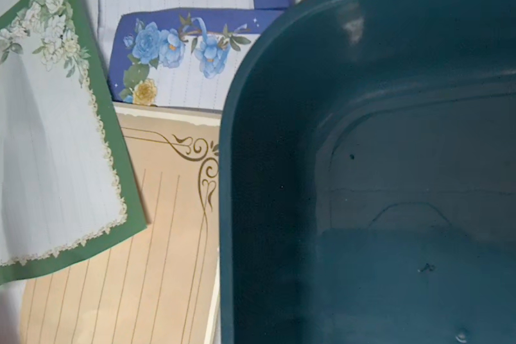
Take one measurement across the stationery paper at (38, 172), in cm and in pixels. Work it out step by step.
Real size: about 16.7 cm
Edges: (0, 16), (62, 268)
Size in pixels = sqrt((62 - 0)^2 + (268 - 16)^2) = 260 px
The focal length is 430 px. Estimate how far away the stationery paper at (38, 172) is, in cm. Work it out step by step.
Depth = focal length * real size / size in pixels = 430 * 16.7 / 260 = 27.6 cm
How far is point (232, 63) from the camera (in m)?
0.223
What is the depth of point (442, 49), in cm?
18.0
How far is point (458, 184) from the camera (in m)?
0.190
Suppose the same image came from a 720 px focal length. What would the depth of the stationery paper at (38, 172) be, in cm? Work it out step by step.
Depth = focal length * real size / size in pixels = 720 * 16.7 / 260 = 46.2 cm
